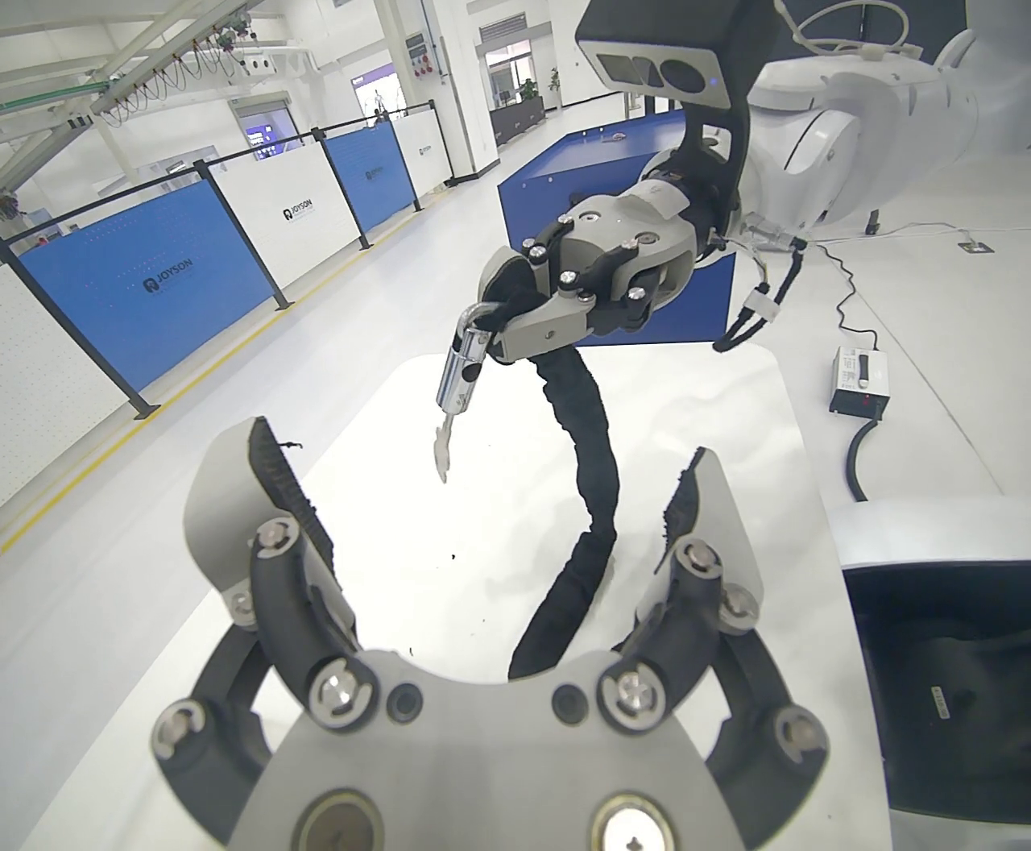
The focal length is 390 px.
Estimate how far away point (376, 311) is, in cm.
268.4
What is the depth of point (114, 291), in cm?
216.7
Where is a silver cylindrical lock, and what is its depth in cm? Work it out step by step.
Position in the image: (463, 364)
Opposite edges: (446, 413), (484, 302)
Apparent size = √((484 - 446)² + (413 - 302)²) = 117 px
Real size ≈ 6.0 cm
Distance from the camera = focal length × real size / apparent size = 390 × 6.0 / 117 = 20.0 cm
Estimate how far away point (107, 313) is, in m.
2.15
